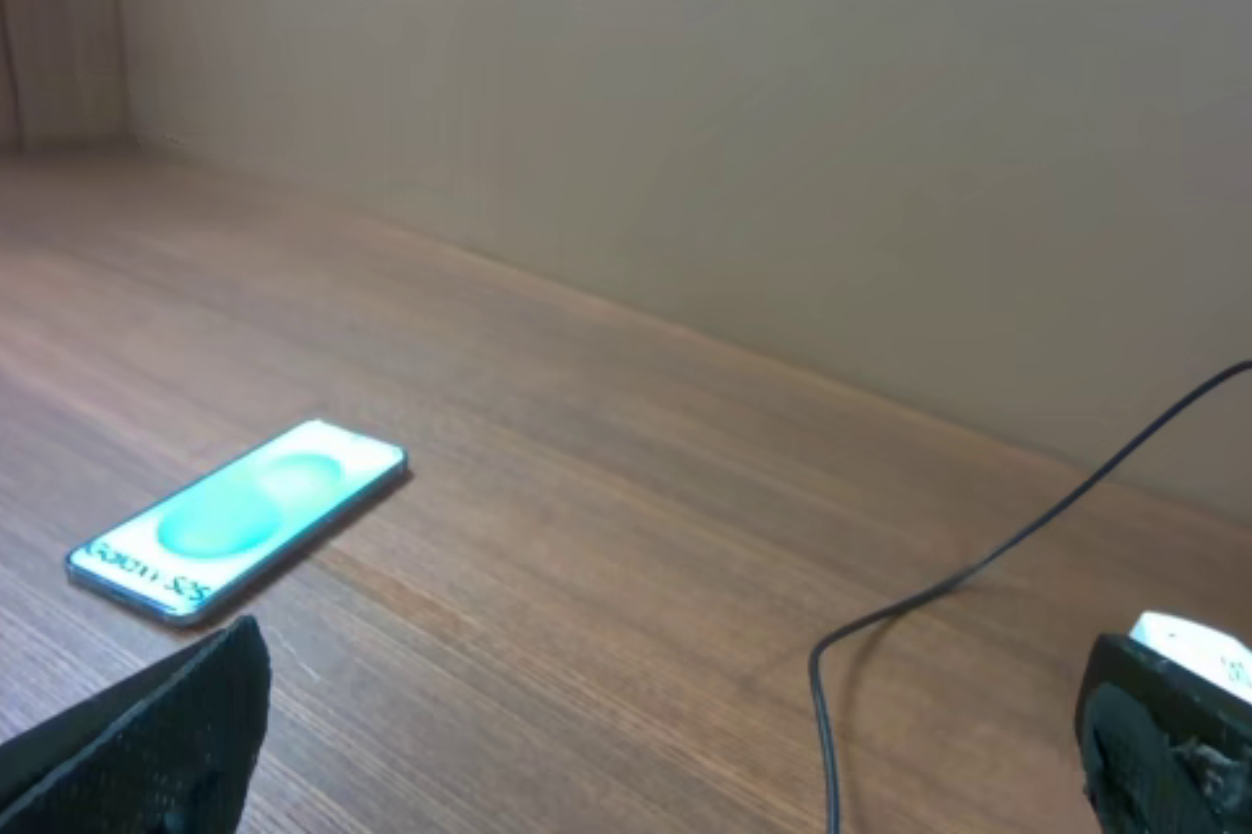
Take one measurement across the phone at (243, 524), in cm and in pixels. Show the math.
Physical size ≈ 14.3 cm
Endpoints: (115, 596), (388, 444)
Size in the image = √((388 − 115)² + (596 − 444)²) = 312 px
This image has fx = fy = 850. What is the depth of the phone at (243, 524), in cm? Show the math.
Distance = focal length × physical size ÷ size in the image = 850 × 14.3 ÷ 312 = 39.0 cm
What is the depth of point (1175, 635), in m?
0.379
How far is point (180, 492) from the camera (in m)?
0.397
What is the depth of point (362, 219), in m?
0.804
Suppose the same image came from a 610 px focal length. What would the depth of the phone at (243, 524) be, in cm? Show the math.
Distance = focal length × physical size ÷ size in the image = 610 × 14.3 ÷ 312 = 28.0 cm
